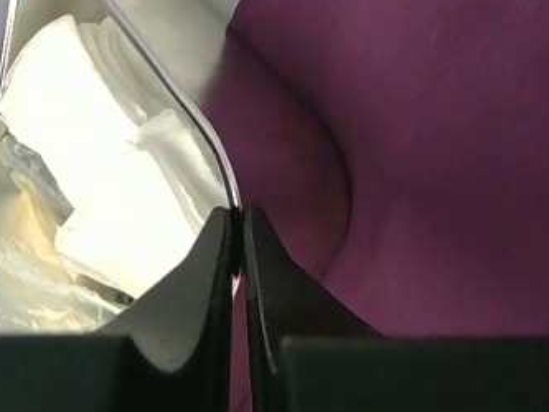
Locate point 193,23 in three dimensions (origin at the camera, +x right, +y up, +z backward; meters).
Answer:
(-0.025, 0.057, -0.194)

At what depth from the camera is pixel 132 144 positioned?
0.608 feet

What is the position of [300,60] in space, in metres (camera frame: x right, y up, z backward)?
(0.007, 0.041, -0.178)

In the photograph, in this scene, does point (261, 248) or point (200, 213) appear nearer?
point (261, 248)

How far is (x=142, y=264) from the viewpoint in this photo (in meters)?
0.198

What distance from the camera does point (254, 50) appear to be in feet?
0.635

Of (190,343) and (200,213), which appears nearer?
(190,343)

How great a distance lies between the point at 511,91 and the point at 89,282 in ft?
0.530

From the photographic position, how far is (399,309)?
166 mm

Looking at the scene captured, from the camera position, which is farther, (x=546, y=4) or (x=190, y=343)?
(x=546, y=4)

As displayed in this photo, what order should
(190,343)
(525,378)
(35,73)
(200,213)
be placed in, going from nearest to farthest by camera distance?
1. (525,378)
2. (190,343)
3. (200,213)
4. (35,73)

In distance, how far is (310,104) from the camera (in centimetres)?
17.8

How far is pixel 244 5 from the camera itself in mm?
193

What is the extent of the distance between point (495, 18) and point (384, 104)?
0.118 ft

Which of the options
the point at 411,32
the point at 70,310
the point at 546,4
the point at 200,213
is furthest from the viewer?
the point at 70,310

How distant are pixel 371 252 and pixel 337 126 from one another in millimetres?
35

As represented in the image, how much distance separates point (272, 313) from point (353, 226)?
0.286ft

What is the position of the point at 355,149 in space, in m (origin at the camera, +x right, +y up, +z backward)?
(0.021, 0.015, -0.167)

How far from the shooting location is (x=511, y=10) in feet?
0.410

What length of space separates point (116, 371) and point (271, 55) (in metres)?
0.161

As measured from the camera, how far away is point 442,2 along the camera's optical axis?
137mm

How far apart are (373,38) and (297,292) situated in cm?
8.1

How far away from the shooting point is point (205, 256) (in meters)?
0.115
